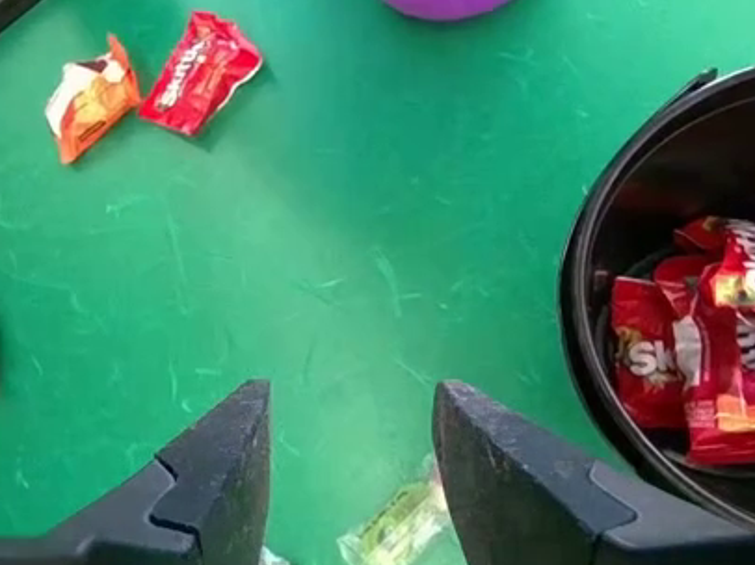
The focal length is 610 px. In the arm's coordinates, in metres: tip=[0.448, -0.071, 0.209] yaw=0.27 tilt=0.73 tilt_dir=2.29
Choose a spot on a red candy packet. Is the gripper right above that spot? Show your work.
Red candy packet: at (646, 368)
Where the gripper would land: (488, 462)
Gap right in the image ~ 0.072 m
Gap up in the image ~ 0.037 m
Image right, in the arm's axes = (cos(yaw), sin(yaw)) = (cos(0.27), sin(0.27)) = (0.964, 0.267)
Image up, in the arm's axes = (-sin(yaw), cos(yaw)) = (-0.267, 0.964)
Move = gap right * image right + gap up * image up = 0.072 * (0.964, 0.267) + 0.037 * (-0.267, 0.964) = (0.060, 0.055) m
New position = tip + move = (0.448, -0.071) + (0.060, 0.055) = (0.508, -0.016) m
Length of the move = sqrt(0.060**2 + 0.055**2) = 0.081 m
Lined up (within 0.02 m)? 0.081 >= 0.02, so no
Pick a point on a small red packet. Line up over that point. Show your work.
Small red packet: at (216, 58)
Where the gripper would land: (488, 462)
Gap right in the image ~ -0.141 m
Gap up in the image ~ 0.245 m
Image right, in the arm's axes = (cos(yaw), sin(yaw)) = (cos(0.27), sin(0.27)) = (0.964, 0.267)
Image up, in the arm's axes = (-sin(yaw), cos(yaw)) = (-0.267, 0.964)
Move = gap right * image right + gap up * image up = -0.141 * (0.964, 0.267) + 0.245 * (-0.267, 0.964) = (-0.201, 0.199) m
New position = tip + move = (0.448, -0.071) + (-0.201, 0.199) = (0.247, 0.128) m
Length of the move = sqrt((-0.201)**2 + 0.199**2) = 0.283 m
Lined up before the move (within 0.02 m)? 0.283 >= 0.02, so no
